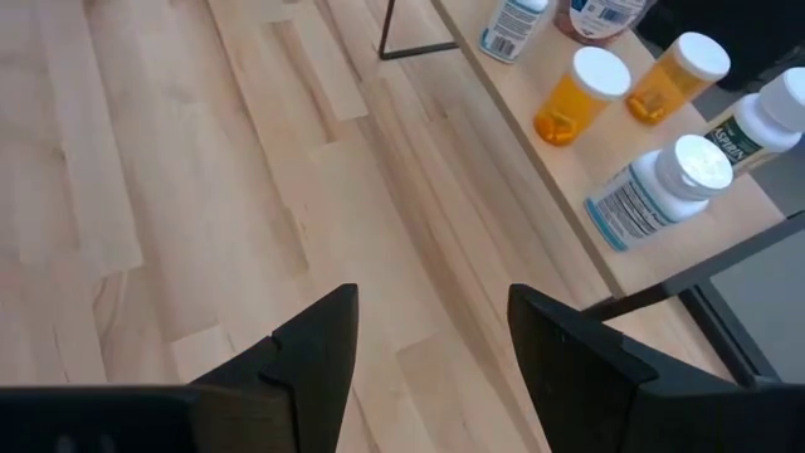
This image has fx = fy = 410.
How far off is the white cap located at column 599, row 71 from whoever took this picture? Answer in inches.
Roughly 11.3 inches from the viewpoint.
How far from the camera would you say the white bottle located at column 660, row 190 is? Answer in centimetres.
It's about 25.6 centimetres away.
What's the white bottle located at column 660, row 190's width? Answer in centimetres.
Approximately 4.7 centimetres.
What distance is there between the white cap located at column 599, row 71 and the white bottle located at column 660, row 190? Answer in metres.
Close to 0.096 metres.
